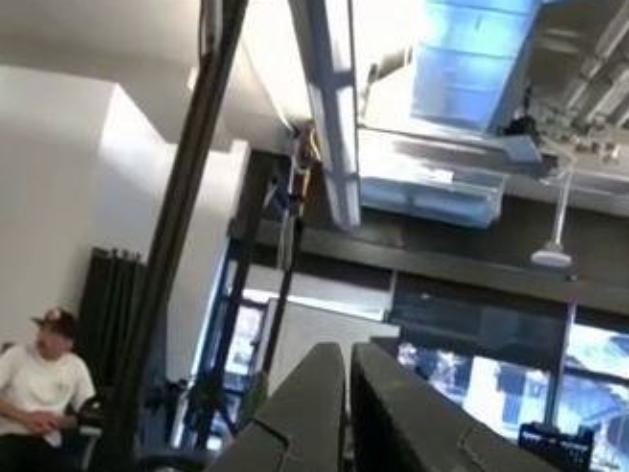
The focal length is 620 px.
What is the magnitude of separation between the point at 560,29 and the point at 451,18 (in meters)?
0.853

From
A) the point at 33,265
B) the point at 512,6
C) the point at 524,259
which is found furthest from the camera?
the point at 524,259

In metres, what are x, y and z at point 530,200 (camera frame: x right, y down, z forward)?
(1.835, -0.297, 5.379)

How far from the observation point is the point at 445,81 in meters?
3.348

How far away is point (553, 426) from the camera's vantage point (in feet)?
15.355

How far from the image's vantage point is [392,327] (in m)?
5.036

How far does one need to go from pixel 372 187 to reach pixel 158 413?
313.6 cm

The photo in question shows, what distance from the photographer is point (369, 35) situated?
353.1 centimetres

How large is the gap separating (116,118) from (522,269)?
11.417 feet

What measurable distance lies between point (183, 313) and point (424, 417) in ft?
16.132

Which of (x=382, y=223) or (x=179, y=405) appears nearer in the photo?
(x=179, y=405)

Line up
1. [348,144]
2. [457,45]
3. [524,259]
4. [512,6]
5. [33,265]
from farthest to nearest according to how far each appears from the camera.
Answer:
[524,259], [33,265], [348,144], [457,45], [512,6]

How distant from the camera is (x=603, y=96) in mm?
3634

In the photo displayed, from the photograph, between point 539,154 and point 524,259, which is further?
point 524,259

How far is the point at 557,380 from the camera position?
15.957ft

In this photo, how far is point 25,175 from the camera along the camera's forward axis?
469.7cm

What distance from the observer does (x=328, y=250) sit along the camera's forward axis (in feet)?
17.797

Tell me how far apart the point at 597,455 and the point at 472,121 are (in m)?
2.779

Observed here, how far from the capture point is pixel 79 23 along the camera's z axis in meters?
4.330

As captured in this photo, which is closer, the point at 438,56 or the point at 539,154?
the point at 438,56

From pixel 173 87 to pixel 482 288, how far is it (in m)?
2.946

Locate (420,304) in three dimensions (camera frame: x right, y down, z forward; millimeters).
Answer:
(884, 570, 5201)

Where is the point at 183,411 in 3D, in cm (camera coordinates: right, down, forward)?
(-66.0, 88.2, 307.6)
